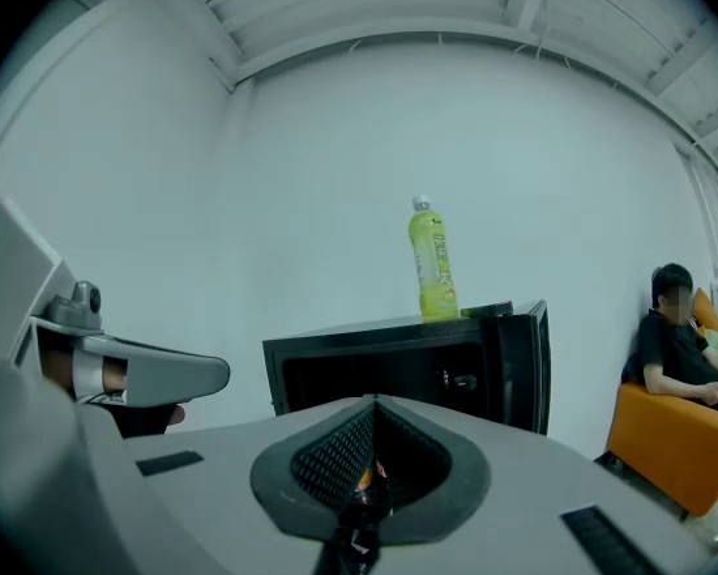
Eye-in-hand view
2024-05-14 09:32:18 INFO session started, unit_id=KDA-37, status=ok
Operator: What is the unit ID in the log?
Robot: KDA-37
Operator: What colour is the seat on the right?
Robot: Orange
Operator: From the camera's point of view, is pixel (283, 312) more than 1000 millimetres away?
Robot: no
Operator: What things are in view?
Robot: A drink bottle, an open black box-like cabinet, a grey gripper, a seated person and a sofa are in view.
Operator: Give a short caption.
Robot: Gripper facing a drink on a black cabinet
